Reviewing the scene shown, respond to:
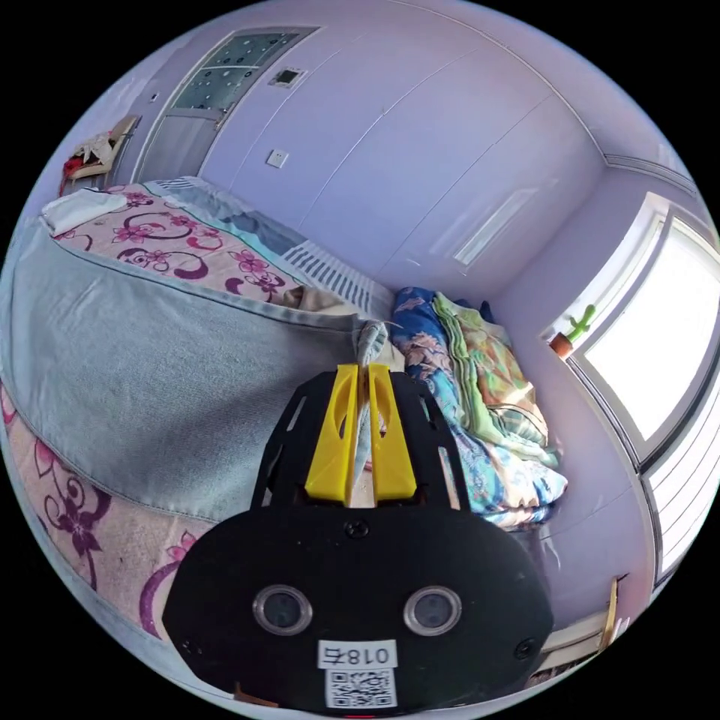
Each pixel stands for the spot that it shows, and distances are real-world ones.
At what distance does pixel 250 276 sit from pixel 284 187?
2.790ft

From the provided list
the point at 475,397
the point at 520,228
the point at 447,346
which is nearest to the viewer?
the point at 475,397

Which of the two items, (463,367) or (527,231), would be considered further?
(527,231)

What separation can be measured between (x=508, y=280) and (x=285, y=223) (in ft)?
4.97

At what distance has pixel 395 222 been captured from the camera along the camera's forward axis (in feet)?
3.40

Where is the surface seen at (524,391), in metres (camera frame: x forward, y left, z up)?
(0.714, -0.665, -0.094)

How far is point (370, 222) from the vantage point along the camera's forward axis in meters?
1.04

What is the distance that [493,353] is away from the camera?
0.76 meters

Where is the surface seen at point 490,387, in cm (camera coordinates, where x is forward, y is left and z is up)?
(57.8, -39.4, -5.9)

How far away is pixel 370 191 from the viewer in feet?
3.04

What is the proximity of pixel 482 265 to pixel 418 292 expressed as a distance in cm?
58.0

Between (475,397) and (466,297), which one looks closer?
(475,397)

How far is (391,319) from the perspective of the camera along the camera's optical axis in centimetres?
99.8

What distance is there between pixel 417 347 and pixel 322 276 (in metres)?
0.52

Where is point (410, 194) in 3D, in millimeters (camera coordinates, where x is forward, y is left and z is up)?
(926, -266, 969)

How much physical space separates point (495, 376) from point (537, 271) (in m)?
1.06

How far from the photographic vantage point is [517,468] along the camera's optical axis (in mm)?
436

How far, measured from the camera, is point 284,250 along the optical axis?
0.80m

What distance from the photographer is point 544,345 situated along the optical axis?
33.78 inches

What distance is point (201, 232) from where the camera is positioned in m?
0.51

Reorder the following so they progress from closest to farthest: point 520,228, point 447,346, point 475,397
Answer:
point 475,397, point 447,346, point 520,228

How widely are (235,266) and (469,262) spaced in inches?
50.99

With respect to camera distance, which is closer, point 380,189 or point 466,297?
point 380,189
